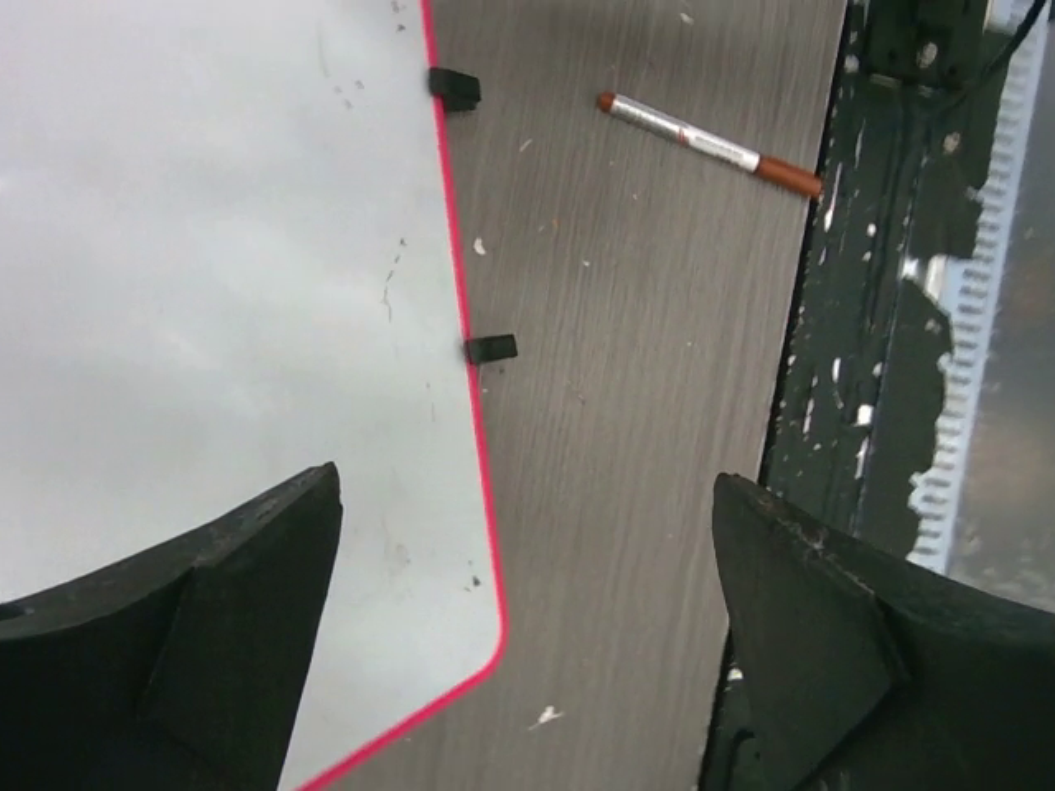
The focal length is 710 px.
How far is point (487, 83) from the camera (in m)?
0.41
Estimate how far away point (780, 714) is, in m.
0.11
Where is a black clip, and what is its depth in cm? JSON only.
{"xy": [455, 86], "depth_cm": 37.3}
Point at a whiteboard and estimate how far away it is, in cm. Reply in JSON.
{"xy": [149, 279], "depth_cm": 25.6}
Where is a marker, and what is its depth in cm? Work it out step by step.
Location: (630, 111)
Endpoints: (599, 99), (821, 189)
Size in pixels = sqrt((821 - 599)^2 + (189 - 99)^2) = 240 px
Real size: about 14.3 cm
Depth = focal length * real size / size in pixels = 710 * 14.3 / 240 = 42.3 cm
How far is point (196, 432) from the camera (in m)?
0.27
